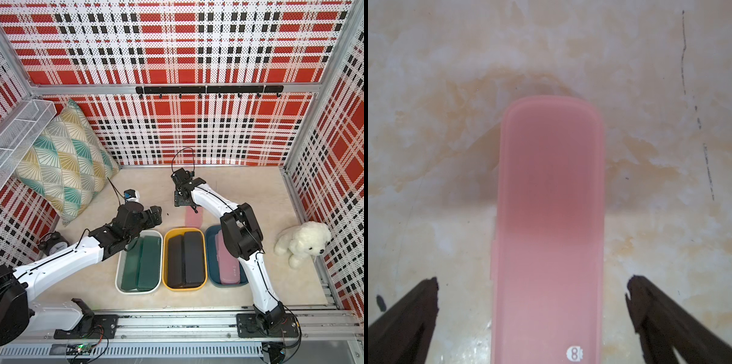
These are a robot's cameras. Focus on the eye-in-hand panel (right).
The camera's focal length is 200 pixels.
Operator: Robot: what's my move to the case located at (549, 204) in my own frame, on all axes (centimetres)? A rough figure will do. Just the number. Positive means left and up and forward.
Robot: [-1, 1, 6]
